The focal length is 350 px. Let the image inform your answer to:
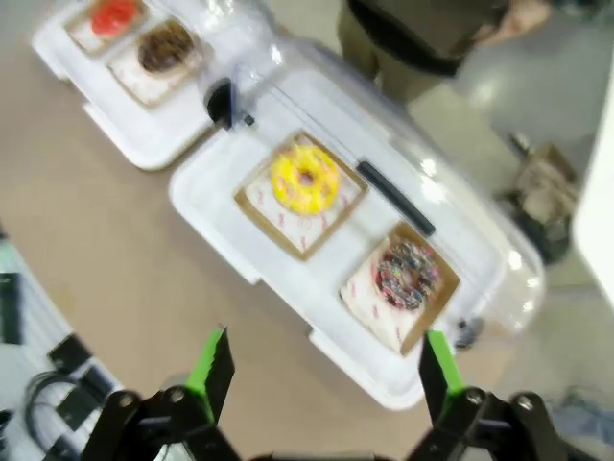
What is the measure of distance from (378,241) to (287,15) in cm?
151.5

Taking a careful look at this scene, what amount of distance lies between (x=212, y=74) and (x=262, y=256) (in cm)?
26.3

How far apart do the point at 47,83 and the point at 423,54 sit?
776mm

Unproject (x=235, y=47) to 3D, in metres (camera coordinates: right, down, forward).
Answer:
(-0.077, -0.205, 0.330)

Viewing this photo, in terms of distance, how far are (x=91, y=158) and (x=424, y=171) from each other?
1.552ft

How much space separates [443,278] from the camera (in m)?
0.47

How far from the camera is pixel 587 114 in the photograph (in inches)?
66.54

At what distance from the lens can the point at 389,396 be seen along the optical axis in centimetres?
44.3

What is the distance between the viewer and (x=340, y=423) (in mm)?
451

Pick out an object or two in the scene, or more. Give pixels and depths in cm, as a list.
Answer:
- yellow donut (305,179): 46.7 cm

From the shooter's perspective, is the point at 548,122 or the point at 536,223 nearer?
the point at 536,223

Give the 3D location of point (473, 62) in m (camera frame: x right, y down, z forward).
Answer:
(0.951, -1.008, 1.662)

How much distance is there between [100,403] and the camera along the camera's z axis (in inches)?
20.14

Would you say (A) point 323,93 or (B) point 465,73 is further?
(B) point 465,73

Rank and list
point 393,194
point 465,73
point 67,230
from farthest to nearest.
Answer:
point 465,73, point 67,230, point 393,194

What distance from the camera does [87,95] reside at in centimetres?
45.0

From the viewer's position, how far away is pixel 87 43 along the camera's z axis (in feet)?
1.54

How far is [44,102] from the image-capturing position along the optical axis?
458mm
